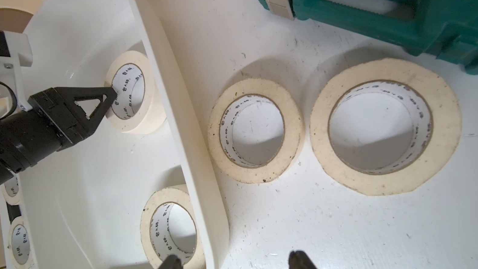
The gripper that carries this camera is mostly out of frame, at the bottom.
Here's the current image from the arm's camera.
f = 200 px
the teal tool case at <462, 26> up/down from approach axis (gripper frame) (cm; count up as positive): 9.8
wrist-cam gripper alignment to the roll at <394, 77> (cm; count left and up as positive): -14.4, 6.1
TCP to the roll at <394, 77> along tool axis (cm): 12.9
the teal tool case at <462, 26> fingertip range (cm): 23.0
